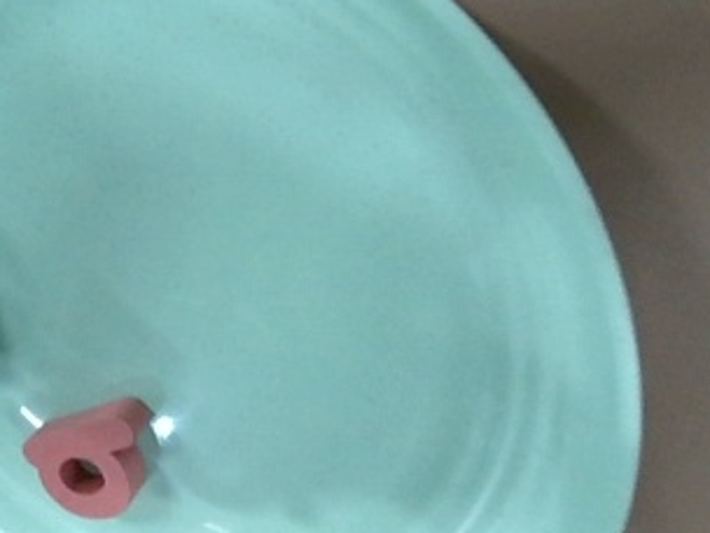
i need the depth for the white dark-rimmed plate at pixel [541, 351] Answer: Not in the image.
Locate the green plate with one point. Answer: [281, 141]
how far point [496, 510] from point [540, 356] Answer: 36 millimetres.
